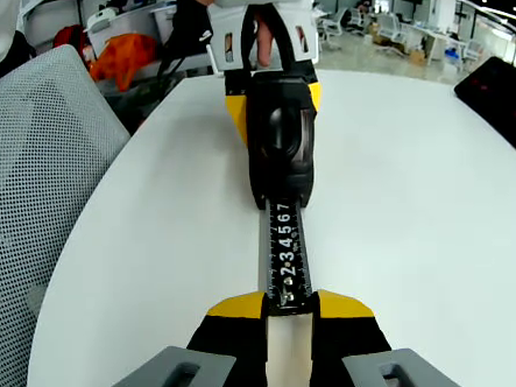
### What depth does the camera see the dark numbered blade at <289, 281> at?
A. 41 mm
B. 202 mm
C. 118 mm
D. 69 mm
C. 118 mm

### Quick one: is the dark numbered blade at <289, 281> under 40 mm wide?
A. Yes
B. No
A. Yes

